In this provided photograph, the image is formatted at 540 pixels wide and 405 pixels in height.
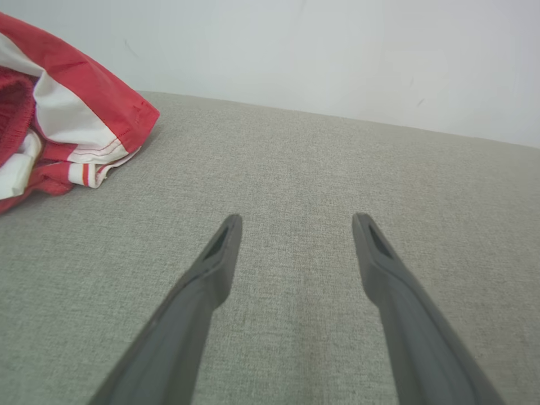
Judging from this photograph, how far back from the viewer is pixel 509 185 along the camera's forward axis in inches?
11.06

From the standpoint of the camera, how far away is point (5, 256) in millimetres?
186

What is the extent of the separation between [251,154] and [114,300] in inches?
7.03

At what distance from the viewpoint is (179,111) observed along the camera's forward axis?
37.1 cm

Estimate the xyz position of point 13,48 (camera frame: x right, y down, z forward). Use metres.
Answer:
(-0.173, -0.104, 0.192)

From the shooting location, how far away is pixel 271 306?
0.167 metres

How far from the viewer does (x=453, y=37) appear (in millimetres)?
486

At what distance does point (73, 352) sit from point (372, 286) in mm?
161

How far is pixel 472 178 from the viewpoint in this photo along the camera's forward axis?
285 millimetres

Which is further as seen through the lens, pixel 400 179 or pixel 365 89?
pixel 365 89

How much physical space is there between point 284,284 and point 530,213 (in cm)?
26.0

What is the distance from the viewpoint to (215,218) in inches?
8.54

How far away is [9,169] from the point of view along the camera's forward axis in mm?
200

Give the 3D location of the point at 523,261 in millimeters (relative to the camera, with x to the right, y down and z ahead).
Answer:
(206, 48, 198)

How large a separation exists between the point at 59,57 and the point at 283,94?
0.429m

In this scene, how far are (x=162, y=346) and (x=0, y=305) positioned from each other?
6.71 inches

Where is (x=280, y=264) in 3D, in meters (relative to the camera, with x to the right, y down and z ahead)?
(0.008, 0.043, 0.189)

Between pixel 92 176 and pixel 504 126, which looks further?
pixel 504 126

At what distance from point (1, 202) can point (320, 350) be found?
24.6cm

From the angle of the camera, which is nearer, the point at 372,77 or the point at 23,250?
the point at 23,250

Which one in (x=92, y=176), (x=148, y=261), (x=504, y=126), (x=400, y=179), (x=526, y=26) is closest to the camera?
(x=148, y=261)

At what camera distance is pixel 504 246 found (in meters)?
0.208

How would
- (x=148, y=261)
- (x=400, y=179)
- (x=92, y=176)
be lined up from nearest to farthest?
(x=148, y=261) → (x=92, y=176) → (x=400, y=179)
